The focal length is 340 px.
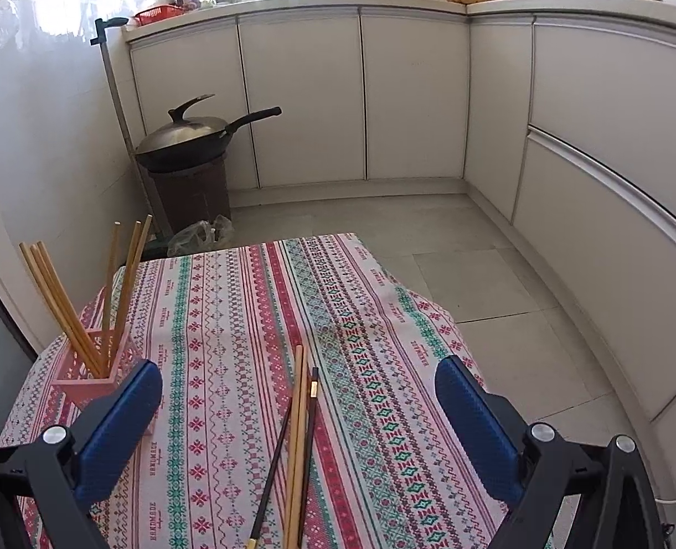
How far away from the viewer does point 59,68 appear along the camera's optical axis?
0.504m

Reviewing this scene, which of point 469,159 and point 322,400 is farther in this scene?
point 469,159

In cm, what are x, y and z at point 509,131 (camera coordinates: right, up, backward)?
(53.9, 43.1, -89.3)

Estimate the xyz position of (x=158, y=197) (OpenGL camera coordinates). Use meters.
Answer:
(-0.588, 0.255, -0.996)

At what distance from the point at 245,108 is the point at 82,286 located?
778 mm

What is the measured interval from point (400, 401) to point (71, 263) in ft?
2.564

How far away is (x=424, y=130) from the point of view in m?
1.157

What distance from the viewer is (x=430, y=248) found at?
41.29 inches

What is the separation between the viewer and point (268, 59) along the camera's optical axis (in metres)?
0.947

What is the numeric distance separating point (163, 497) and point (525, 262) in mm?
1085

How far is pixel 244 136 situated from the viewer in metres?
1.101

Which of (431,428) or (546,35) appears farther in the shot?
(546,35)

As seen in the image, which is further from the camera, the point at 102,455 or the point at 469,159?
the point at 469,159

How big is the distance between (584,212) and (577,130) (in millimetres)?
189

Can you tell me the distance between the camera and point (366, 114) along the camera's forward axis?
1.104 meters

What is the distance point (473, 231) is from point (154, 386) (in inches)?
46.58

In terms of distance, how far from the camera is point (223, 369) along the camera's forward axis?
14.69 inches

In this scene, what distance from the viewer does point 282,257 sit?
0.546 m

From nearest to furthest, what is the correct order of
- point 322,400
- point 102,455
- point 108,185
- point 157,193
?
point 102,455 → point 322,400 → point 108,185 → point 157,193

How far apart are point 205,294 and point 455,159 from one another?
1.116 m

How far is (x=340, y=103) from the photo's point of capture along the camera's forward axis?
1.072 meters

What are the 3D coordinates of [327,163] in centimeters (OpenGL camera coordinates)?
(-3.3, 40.6, -120.8)

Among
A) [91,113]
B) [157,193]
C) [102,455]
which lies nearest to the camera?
[102,455]
